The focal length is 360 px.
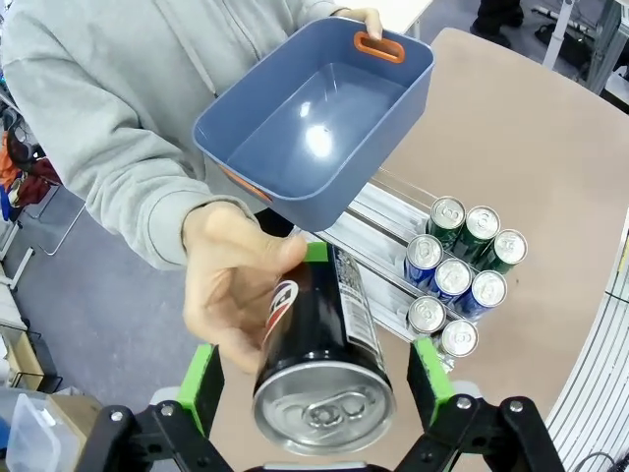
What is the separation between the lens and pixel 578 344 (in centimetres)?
50.0

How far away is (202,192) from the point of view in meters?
0.317

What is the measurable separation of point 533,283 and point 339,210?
0.417 m

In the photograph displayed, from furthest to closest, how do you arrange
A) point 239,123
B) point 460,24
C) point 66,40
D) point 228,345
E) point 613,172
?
point 460,24
point 613,172
point 239,123
point 66,40
point 228,345

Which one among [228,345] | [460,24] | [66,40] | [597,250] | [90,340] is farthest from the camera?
[460,24]

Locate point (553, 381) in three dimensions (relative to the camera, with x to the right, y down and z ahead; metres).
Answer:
(0.421, 0.253, 0.492)

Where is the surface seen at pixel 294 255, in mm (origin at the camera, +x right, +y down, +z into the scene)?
(-12, 9, 186)

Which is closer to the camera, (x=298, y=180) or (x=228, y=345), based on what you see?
(x=228, y=345)

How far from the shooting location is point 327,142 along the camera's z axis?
0.461 meters

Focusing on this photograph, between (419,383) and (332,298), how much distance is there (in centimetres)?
4.9

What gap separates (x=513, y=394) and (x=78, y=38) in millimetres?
826

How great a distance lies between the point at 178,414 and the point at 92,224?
236.1 centimetres

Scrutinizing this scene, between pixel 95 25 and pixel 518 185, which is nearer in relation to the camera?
pixel 95 25

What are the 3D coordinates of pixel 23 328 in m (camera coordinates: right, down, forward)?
(-1.914, 0.590, 1.681)

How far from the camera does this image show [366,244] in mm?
643

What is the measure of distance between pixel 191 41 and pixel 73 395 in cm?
186.3

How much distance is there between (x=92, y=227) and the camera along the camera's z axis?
1.972 m

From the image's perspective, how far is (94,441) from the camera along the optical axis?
7.2 centimetres

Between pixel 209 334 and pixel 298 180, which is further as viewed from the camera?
pixel 298 180

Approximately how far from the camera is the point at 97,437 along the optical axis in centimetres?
7.4

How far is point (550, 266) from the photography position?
0.559 m

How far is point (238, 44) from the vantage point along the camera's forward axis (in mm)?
443

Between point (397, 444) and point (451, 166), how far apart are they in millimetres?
531
